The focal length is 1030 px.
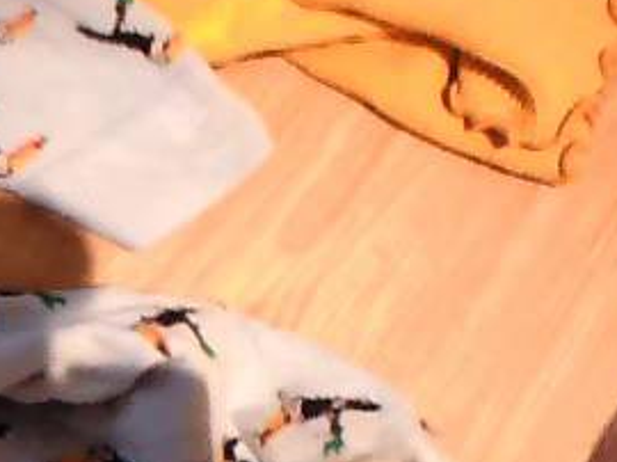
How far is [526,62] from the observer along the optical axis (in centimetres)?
28.2

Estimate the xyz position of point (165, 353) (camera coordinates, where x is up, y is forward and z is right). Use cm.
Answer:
(-2.9, 23.8, -3.3)

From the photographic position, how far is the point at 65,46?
272 mm

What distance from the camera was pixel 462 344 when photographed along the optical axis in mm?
292

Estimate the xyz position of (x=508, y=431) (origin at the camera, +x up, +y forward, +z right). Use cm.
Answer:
(-5.4, 28.7, 5.4)

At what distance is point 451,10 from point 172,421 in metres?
0.13

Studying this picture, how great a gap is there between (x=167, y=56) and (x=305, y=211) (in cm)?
5.9

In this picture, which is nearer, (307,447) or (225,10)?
(307,447)

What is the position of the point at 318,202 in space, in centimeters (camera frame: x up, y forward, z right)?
(0.8, 29.5, 0.3)

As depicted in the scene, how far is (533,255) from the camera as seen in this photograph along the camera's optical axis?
0.30 m

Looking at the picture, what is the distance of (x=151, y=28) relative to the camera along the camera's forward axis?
0.882 ft

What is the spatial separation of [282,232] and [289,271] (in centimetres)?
1.1

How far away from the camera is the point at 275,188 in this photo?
294mm

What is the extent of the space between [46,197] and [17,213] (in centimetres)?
1.3

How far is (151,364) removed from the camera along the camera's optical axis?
23.9cm

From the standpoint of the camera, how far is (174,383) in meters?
0.24

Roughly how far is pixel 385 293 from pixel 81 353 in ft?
0.30

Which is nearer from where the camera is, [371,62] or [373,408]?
[373,408]

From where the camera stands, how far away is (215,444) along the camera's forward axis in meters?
0.25

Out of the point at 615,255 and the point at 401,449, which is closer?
the point at 401,449

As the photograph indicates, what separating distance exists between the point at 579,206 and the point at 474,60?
2.22 inches
